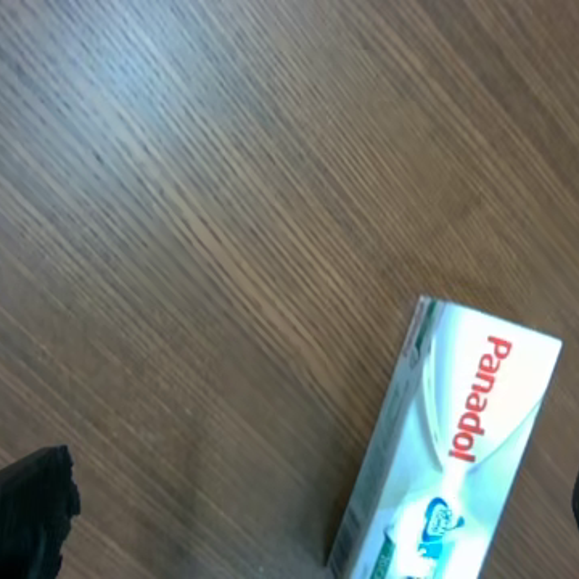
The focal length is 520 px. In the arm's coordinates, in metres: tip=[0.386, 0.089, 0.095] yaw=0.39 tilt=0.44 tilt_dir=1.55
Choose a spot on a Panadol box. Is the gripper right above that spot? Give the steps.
Panadol box: at (475, 367)
Spot straight below the gripper: (274, 362)
Error right in the picture ~ 0.070 m
Error up in the picture ~ 0.000 m
Picture right, in the arm's axes = (cos(yaw), sin(yaw)) = (cos(0.39), sin(0.39)) = (0.925, 0.380)
Picture up, in the arm's axes = (-sin(yaw), cos(yaw)) = (-0.380, 0.925)
Move = error right * picture right + error up * picture up = 0.070 * (0.925, 0.380) + 0.000 * (-0.380, 0.925) = (0.065, 0.027) m
New position = tip + move = (0.386, 0.089) + (0.065, 0.027) = (0.451, 0.116) m
Distance to move = sqrt(0.065**2 + 0.027**2) = 0.070 m
Lined up (within 0.02 m)? 0.070 >= 0.02, so no
